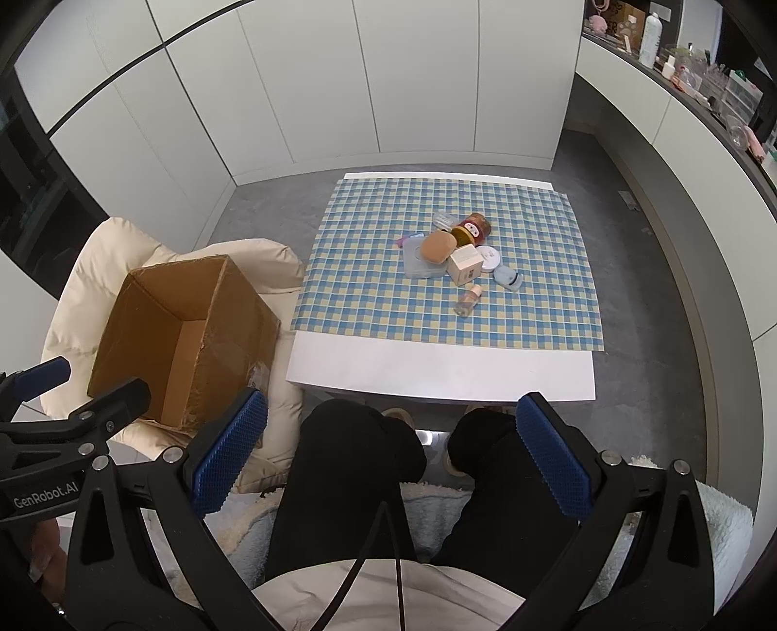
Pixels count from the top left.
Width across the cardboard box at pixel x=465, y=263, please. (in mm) Looks like 69 mm.
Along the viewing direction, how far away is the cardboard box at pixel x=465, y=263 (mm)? It's about 521 mm away.
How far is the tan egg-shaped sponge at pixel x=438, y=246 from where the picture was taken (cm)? Roughly 53.7 cm.
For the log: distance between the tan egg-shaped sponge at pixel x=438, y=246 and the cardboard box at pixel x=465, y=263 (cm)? Approximately 6.0 cm.
